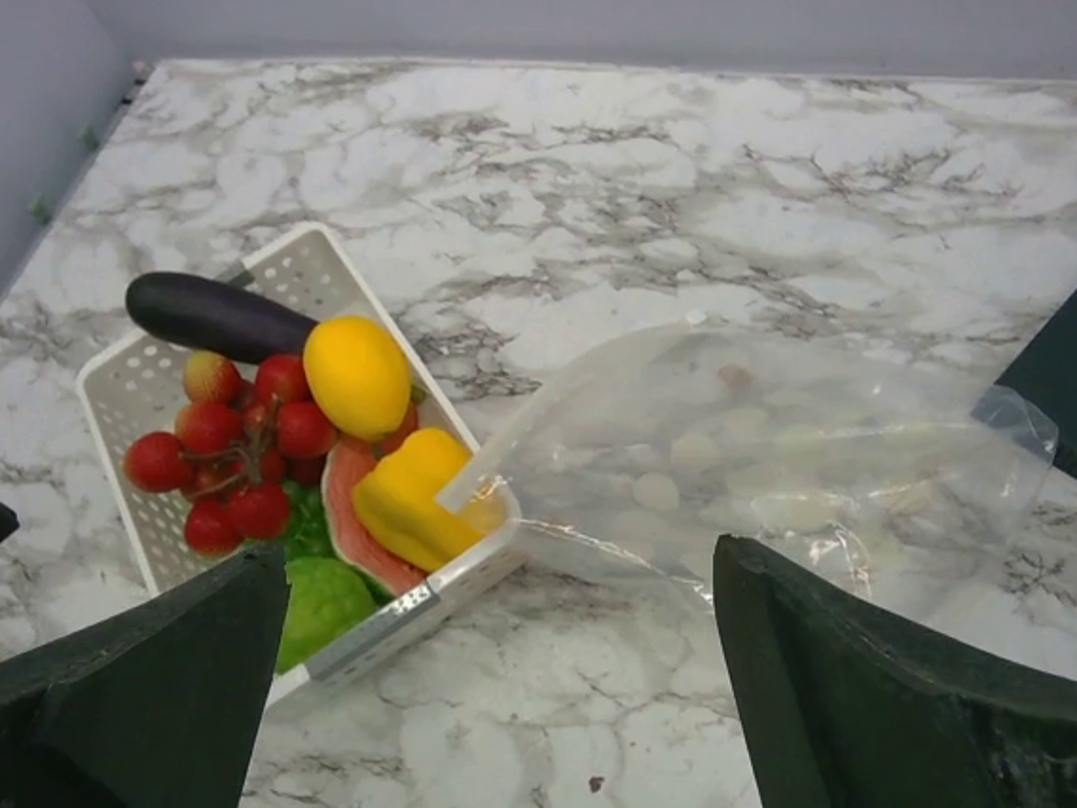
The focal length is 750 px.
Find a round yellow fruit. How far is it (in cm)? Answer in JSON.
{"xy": [359, 374], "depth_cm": 45.9}
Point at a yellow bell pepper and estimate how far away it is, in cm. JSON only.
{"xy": [401, 516], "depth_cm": 43.8}
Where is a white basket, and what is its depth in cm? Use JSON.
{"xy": [131, 389], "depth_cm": 54.5}
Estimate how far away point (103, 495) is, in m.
0.576
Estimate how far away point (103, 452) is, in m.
0.485
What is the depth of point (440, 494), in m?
0.376
